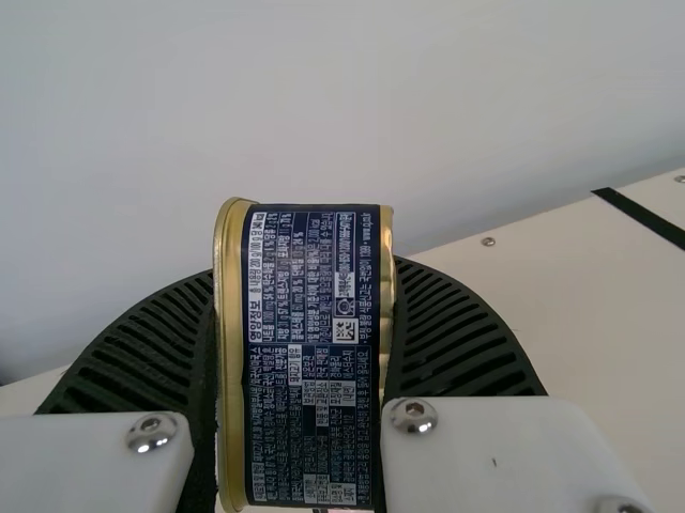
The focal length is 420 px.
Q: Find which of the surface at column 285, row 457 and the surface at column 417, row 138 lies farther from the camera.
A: surface at column 417, row 138
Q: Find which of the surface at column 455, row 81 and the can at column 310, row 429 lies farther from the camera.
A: surface at column 455, row 81
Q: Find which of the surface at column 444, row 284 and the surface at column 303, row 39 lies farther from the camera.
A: surface at column 303, row 39
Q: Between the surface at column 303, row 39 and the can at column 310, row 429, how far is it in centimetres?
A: 33.1
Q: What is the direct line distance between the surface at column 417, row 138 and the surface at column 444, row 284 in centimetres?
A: 35.1
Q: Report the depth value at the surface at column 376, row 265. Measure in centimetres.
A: 10.5
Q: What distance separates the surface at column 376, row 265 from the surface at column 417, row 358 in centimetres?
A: 2.7
